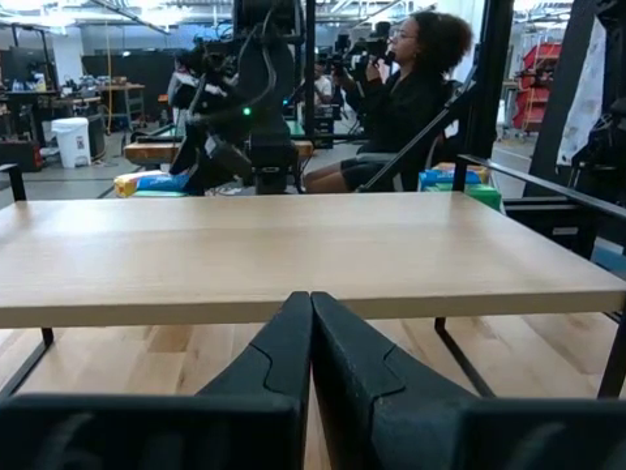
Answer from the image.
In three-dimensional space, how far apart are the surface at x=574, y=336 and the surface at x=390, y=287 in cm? 30.7
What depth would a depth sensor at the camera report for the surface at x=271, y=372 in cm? 6.3
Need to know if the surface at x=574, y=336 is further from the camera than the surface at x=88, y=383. yes
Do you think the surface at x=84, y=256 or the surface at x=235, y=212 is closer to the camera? surface at x=84, y=256
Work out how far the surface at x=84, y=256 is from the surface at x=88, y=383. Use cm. 15.8
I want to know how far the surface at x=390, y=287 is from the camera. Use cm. 21.1
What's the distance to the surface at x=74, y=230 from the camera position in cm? 28.2
